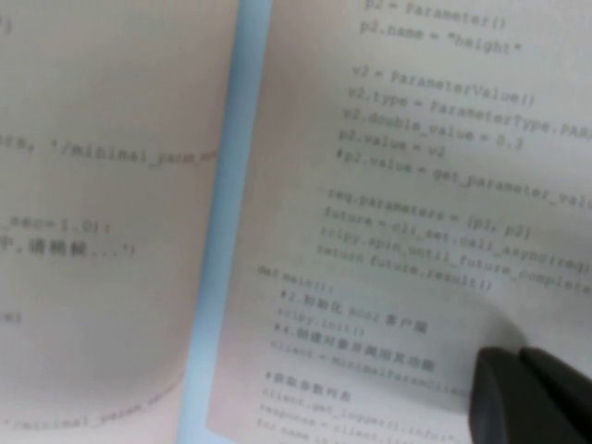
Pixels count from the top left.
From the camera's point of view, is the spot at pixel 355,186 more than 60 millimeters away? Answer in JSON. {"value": true}
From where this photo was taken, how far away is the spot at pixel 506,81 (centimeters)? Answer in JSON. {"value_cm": 10.7}
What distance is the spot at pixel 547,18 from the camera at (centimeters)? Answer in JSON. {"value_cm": 10.3}
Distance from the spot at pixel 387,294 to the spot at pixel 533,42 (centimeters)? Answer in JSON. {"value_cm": 5.6}
